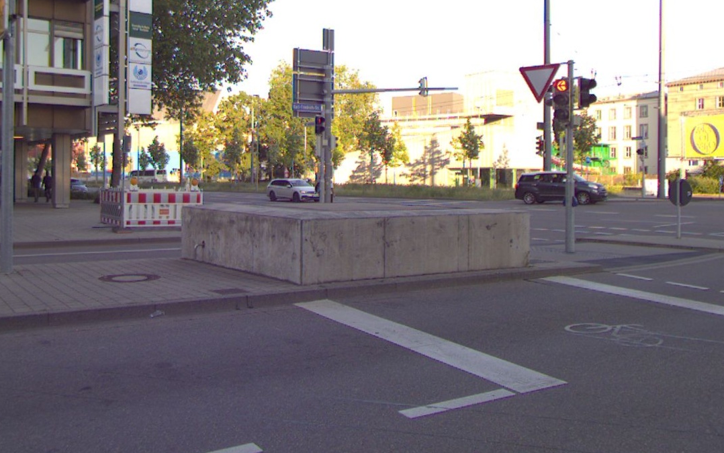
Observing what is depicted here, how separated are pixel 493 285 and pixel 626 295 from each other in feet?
4.80

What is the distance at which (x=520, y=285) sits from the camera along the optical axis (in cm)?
862

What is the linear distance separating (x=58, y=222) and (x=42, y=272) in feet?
35.4

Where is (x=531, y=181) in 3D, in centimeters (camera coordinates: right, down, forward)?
(849, -224, 3502)

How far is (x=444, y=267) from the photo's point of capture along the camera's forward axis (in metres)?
8.98

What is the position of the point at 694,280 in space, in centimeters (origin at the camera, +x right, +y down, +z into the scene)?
(432, 66, 946)

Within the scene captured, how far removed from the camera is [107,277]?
7.74 meters

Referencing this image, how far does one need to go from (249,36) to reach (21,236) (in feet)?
72.8

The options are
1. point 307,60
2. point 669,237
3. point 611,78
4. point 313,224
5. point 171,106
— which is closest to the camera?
point 313,224

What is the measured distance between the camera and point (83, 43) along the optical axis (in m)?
24.1

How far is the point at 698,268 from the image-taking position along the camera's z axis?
34.3ft

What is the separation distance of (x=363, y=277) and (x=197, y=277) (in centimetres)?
201

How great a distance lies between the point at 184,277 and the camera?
310 inches

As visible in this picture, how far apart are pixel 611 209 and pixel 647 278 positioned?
712 inches

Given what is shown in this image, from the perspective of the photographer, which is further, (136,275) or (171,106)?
(171,106)

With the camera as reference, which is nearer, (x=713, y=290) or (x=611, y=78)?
(x=713, y=290)

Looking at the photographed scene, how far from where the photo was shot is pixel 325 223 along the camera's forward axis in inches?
309

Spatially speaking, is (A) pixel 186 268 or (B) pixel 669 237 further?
(B) pixel 669 237

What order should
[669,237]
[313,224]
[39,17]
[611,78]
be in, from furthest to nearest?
1. [611,78]
2. [39,17]
3. [669,237]
4. [313,224]

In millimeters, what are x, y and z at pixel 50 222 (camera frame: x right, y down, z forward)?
(-8821, -64, 17797)

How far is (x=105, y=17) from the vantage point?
87.0 feet

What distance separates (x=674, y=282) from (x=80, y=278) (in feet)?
24.7

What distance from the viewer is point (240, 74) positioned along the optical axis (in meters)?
34.1
